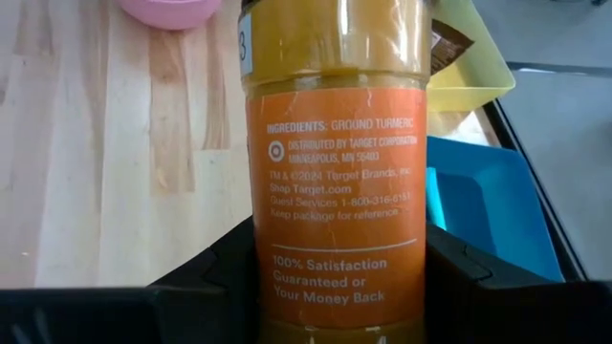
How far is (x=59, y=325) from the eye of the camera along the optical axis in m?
0.04

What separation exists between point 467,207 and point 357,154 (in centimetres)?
40.6

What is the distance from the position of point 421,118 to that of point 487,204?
41.7cm

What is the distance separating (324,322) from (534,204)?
396mm

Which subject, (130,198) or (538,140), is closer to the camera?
(130,198)

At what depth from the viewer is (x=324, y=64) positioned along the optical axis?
0.200ft

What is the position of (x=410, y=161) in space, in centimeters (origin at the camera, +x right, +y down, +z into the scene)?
(2.3, -0.2, 6.7)

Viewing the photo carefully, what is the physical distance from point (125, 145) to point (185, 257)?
0.444 ft

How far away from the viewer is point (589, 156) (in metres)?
1.88

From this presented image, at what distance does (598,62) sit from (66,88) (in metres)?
3.24

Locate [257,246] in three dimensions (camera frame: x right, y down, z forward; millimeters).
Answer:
(-11, 18, 76)

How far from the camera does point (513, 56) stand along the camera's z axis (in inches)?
83.02

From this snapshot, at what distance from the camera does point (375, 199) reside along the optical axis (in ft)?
0.21

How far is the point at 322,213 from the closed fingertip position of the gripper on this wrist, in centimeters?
4.6

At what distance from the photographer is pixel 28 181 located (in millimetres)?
290

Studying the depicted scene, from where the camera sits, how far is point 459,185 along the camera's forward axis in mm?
422

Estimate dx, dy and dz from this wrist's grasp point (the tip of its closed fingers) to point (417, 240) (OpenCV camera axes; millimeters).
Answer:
(15, -3, -39)

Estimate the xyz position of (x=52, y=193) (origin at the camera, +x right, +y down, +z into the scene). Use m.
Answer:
(-0.237, 0.022, 0.290)

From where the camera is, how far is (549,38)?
2316mm

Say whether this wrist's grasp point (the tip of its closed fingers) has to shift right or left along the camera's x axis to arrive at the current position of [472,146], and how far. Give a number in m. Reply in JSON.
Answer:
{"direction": "right", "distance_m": 0.194}

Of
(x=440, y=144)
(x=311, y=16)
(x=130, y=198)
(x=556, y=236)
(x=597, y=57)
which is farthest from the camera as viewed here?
(x=597, y=57)

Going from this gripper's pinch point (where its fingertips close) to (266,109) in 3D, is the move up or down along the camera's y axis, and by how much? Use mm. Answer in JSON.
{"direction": "up", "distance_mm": 32}

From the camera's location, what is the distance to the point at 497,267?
66mm

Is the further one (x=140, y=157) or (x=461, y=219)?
(x=461, y=219)

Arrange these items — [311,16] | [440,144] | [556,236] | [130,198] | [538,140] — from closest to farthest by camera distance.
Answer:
[311,16] → [130,198] → [440,144] → [556,236] → [538,140]

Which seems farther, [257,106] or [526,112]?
[526,112]

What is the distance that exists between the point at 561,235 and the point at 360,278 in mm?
485
